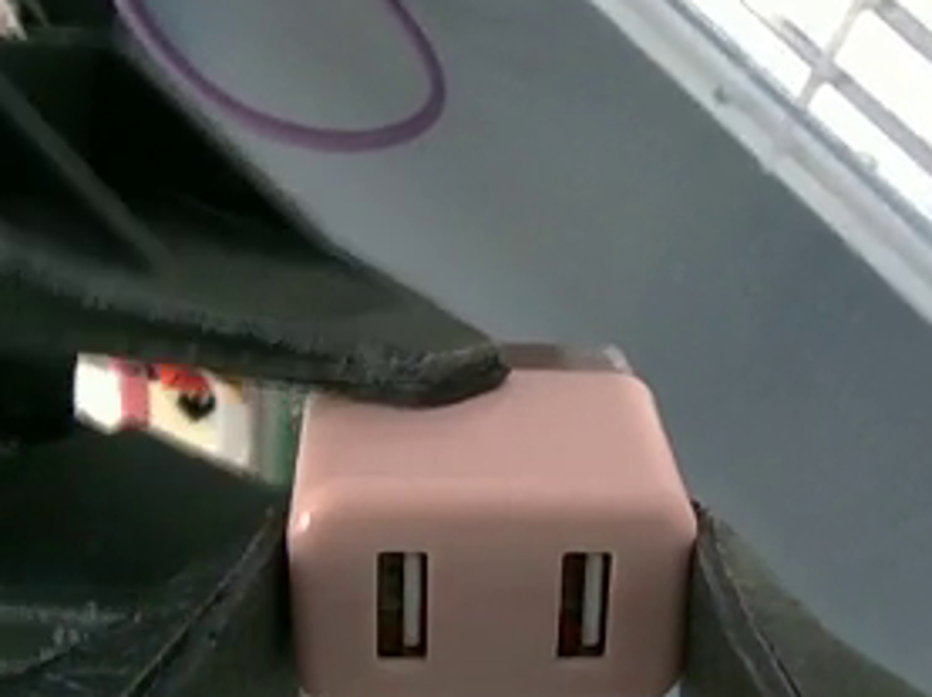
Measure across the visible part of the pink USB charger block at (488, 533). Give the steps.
Actual size: about 3.9 cm
Edges: (287, 539), (694, 528)
Size in pixels = sqrt((694 - 287)^2 + (539 - 528)^2) = 407 px
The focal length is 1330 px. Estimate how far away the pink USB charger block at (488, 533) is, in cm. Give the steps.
Distance = focal length * actual size / size in pixels = 1330 * 3.9 / 407 = 12.7 cm
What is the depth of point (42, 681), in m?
0.09
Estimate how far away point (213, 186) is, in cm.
17.0
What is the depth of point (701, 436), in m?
0.53
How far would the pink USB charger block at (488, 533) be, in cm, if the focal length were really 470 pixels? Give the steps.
Distance = focal length * actual size / size in pixels = 470 * 3.9 / 407 = 4.5 cm
